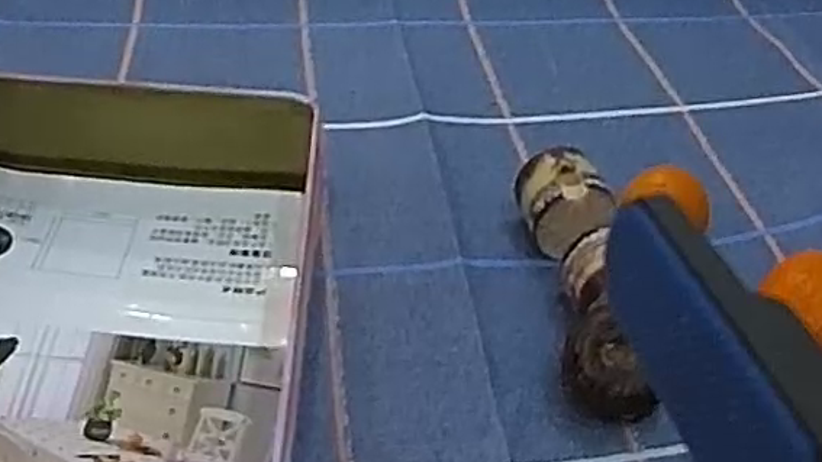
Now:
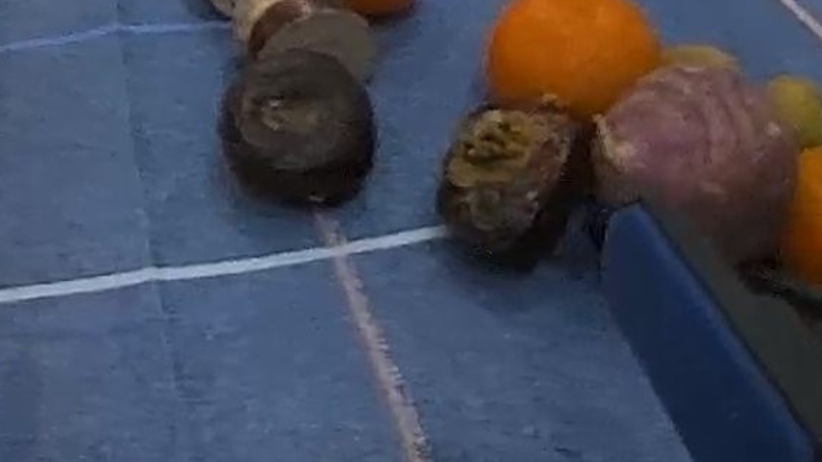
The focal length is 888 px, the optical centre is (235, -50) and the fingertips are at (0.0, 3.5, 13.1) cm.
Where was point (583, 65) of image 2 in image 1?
out of view
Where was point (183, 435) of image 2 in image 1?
out of view
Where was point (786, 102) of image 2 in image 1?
out of view
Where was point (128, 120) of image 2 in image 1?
[478, 344]
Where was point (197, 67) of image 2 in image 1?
[527, 300]
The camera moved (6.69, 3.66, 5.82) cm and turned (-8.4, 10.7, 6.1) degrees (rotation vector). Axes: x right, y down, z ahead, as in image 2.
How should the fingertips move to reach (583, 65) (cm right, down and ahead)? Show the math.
In image 1: out of view, so can't triangulate
Depth: about 20.2 cm
Right of the camera: about 8.4 cm
Down from the camera: about 2.8 cm
Offset = (right, down, depth) - fingertips = (8.4, 2.8, 20.2) - (0.0, 3.5, 13.1) = (8.4, -0.7, 7.1) cm
Would closing now pinch that exact spot? no
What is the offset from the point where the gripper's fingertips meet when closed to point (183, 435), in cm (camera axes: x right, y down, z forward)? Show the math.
In image 1: out of view, so can't triangulate
Depth: about 15.2 cm
Right of the camera: about -1.0 cm
Down from the camera: about 9.3 cm
Offset = (right, down, depth) - fingertips = (-1.0, 9.3, 15.2) - (0.0, 3.5, 13.1) = (-1.0, 5.8, 2.1) cm
Would closing now pinch that exact spot? no
